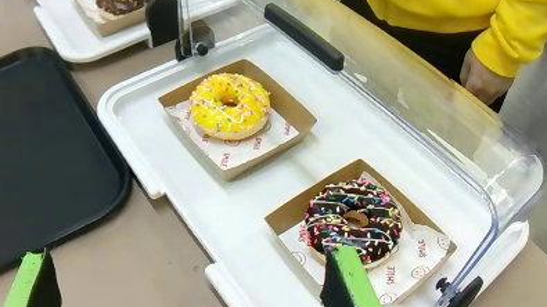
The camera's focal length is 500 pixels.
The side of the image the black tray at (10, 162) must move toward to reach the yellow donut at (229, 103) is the right.
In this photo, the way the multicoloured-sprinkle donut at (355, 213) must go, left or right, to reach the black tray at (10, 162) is left.
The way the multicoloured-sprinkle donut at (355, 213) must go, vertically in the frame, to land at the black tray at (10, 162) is up.
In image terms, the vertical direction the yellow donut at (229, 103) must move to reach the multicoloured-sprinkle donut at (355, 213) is down.
